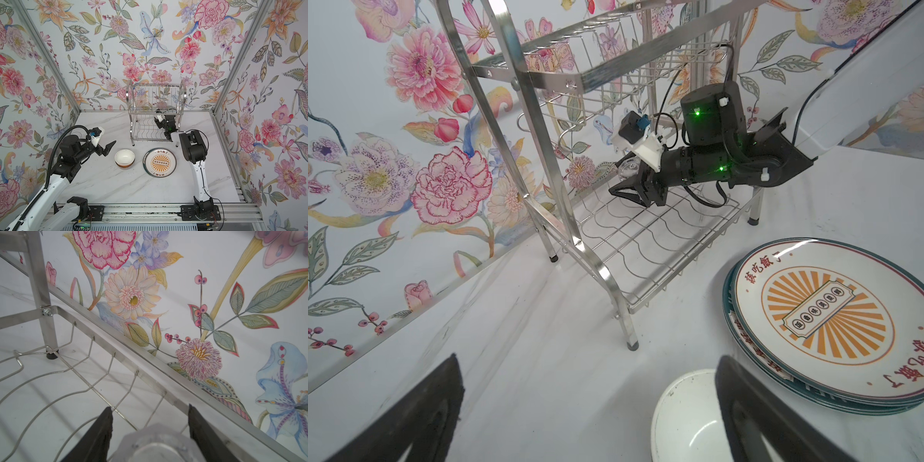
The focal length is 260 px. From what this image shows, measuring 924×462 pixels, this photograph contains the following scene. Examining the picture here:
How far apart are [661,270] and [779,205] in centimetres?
26.4

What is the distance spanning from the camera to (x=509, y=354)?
0.39m

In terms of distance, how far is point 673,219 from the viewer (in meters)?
0.54

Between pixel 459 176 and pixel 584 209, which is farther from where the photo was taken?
pixel 584 209

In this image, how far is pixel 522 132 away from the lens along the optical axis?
1.776 ft

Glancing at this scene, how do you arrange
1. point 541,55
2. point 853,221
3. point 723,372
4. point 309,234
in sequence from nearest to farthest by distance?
point 723,372 → point 309,234 → point 853,221 → point 541,55

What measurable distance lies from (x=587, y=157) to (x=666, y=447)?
1.942ft

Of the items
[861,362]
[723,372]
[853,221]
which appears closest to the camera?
[723,372]

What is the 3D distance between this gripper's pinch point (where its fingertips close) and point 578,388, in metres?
0.29

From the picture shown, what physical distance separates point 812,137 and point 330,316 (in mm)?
770

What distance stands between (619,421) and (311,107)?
566mm

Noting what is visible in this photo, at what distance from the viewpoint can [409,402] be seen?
2.66 inches

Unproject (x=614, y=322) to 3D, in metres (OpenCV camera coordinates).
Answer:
(-0.004, 0.131, 0.406)

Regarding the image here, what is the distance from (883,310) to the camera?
340 mm

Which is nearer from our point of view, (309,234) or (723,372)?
(723,372)

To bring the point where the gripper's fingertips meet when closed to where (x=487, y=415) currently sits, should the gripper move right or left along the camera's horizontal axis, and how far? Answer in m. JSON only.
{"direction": "left", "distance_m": 0.162}

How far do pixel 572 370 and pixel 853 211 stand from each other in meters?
0.53

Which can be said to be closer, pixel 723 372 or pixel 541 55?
pixel 723 372

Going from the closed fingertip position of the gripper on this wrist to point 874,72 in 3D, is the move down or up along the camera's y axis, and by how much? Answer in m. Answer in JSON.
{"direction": "up", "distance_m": 0.189}

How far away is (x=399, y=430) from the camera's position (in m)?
0.06

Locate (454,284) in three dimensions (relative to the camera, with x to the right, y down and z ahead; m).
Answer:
(-0.356, 0.108, 0.539)

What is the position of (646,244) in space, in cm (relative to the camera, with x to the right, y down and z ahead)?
(5.6, 2.4, 50.8)

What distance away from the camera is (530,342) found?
40.0 centimetres

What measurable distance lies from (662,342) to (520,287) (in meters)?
0.27

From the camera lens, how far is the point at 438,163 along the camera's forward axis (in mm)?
448

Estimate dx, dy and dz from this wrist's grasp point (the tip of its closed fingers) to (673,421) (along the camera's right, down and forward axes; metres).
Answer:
(0.061, 0.113, 0.152)

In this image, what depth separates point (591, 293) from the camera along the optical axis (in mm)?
449
